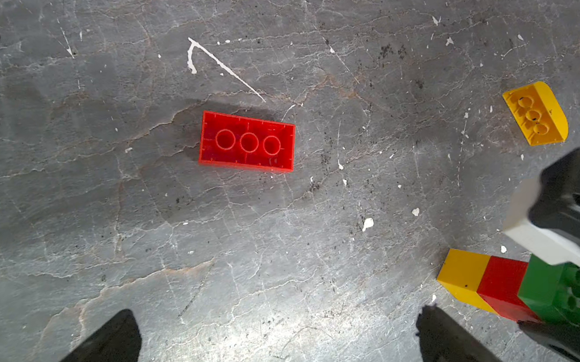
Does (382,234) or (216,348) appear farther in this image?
(382,234)

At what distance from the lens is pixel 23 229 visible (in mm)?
168

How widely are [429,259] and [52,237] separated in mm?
286

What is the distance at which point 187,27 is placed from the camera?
0.21m

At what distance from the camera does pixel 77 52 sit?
181mm

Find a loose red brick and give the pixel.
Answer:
(248, 141)

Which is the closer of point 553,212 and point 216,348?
point 553,212

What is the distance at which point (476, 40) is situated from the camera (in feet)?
1.03

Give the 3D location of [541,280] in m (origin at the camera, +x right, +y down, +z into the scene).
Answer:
(0.156, 0.057, 0.193)

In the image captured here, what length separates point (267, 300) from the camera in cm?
21.8

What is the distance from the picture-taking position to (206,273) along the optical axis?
0.20 metres

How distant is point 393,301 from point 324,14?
0.772 ft

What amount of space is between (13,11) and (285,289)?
0.25 meters

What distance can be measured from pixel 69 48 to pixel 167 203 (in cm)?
11.2

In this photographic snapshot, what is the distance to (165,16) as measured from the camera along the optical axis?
20.1 centimetres

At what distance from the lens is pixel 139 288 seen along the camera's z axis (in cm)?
18.8

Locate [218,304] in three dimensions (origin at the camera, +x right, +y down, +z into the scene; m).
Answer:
(-0.049, 0.079, 0.206)

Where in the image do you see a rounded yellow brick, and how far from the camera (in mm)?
(535, 114), 312 mm
